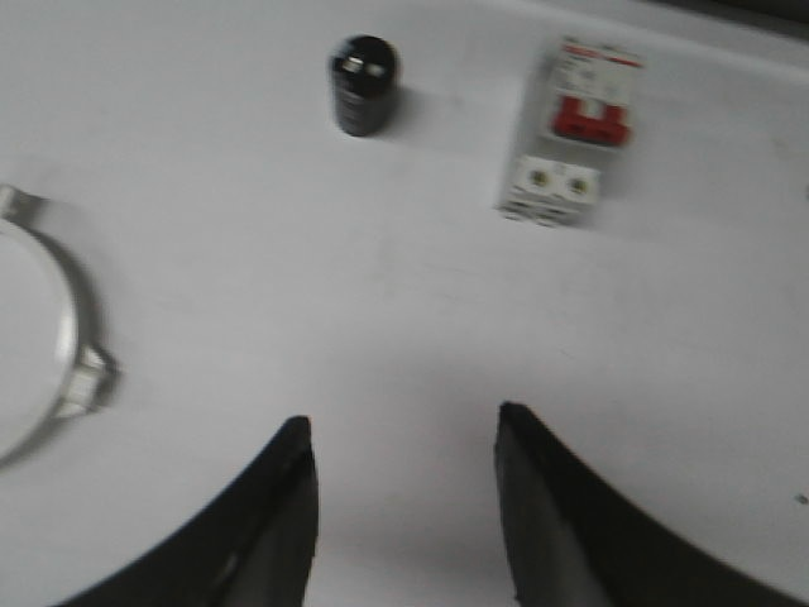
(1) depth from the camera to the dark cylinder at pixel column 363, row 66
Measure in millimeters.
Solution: Roughly 272 millimeters.
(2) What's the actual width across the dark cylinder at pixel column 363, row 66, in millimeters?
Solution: Roughly 29 millimeters.
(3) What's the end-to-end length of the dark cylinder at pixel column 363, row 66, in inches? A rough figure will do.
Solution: Roughly 2 inches.
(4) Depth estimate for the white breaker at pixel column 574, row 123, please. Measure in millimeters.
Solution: Roughly 251 millimeters.
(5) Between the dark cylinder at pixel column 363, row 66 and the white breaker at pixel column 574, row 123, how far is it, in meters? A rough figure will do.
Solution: Roughly 0.09 meters.
